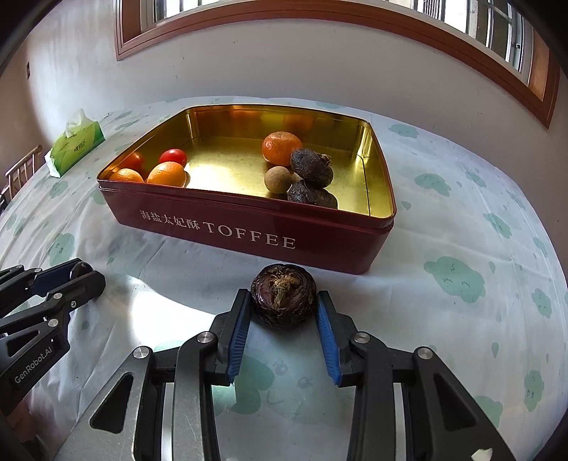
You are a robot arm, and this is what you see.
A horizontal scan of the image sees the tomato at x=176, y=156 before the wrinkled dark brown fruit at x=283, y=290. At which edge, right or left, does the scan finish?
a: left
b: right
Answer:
b
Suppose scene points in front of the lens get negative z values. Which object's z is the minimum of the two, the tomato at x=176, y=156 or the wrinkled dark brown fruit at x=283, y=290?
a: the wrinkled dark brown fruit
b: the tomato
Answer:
b
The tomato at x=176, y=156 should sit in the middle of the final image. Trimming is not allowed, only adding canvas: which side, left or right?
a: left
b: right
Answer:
a
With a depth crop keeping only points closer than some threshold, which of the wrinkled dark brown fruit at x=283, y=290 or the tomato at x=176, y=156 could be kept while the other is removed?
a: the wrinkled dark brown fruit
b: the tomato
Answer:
a
